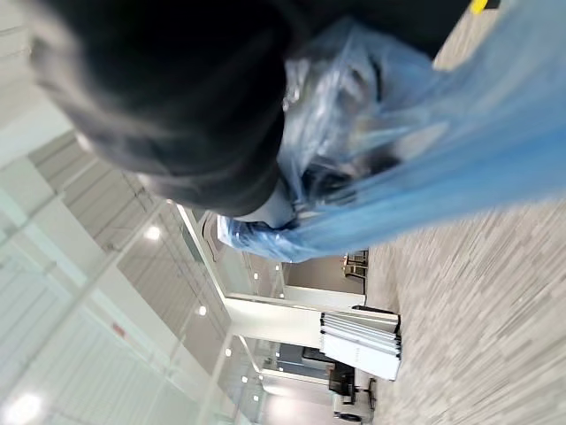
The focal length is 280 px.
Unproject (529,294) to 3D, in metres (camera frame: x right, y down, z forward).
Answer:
(0.994, 0.266, 1.059)

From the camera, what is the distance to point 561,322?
90.0cm

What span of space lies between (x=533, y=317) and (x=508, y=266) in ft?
0.825

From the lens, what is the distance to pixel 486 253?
4.500 feet

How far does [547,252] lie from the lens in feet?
3.274

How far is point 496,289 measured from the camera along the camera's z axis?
1.265 meters

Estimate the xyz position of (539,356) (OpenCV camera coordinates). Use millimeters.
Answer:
(954, 467, 969)

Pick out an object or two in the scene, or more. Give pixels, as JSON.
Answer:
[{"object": "crumpled blue film", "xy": [416, 177]}]

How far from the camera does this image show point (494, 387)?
117.5cm

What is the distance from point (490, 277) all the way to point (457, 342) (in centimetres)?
44.9

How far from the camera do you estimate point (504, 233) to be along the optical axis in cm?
125.5

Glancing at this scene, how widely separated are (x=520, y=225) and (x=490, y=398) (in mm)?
759

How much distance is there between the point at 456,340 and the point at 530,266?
673 millimetres

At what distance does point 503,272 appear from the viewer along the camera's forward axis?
4.031ft

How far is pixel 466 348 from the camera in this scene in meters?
1.442
